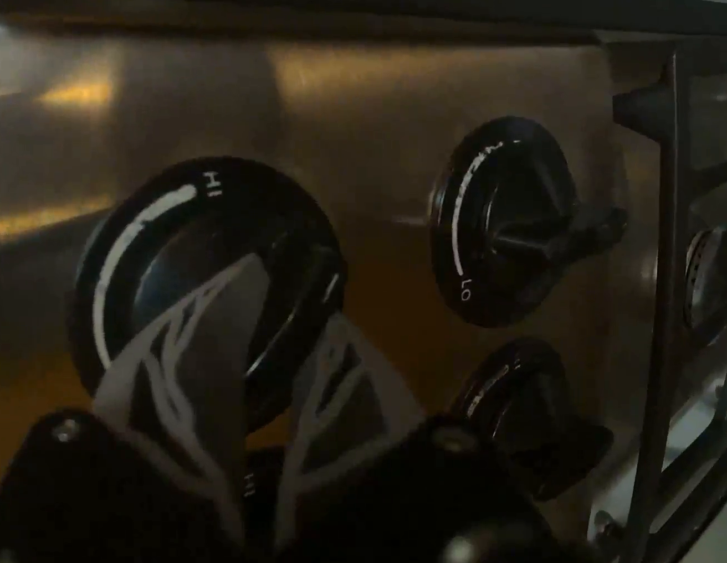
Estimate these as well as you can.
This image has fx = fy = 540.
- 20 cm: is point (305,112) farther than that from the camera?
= No
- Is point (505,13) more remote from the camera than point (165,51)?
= Yes
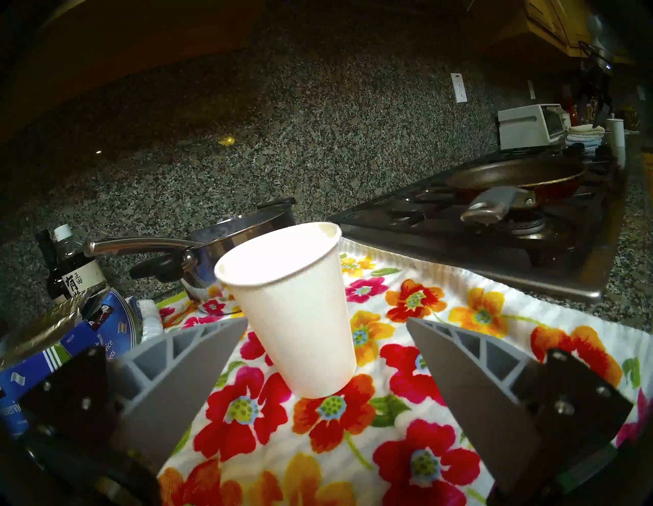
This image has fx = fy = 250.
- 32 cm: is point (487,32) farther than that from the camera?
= Yes
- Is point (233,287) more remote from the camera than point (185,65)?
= No
